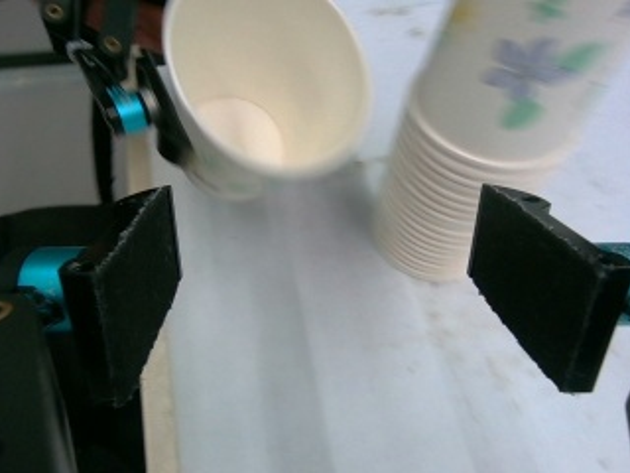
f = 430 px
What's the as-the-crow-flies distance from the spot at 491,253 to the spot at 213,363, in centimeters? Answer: Around 15.9 cm.
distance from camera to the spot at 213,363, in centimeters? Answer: Approximately 21.7 cm.
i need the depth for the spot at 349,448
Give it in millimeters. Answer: Its depth is about 201 mm.
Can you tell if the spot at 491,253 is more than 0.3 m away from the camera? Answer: nope
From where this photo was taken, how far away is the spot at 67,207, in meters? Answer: That's 0.389 m.
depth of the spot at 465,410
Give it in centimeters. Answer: Approximately 21.4 cm.
